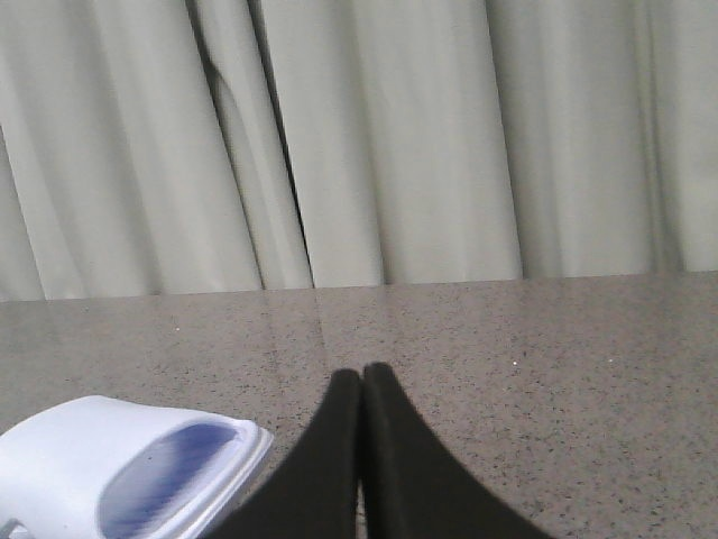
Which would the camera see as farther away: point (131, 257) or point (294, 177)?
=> point (131, 257)
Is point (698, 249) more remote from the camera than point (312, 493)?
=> yes
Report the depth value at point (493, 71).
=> 59.6 cm
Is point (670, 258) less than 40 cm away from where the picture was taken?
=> no
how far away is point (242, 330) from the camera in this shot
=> 61.2 cm
